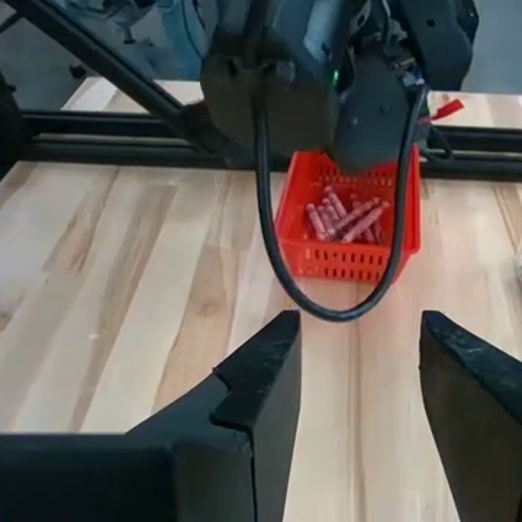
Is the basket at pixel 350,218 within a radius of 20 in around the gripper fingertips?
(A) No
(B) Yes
B

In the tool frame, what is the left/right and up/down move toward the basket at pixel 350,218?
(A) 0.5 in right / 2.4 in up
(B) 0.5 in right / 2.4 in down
B

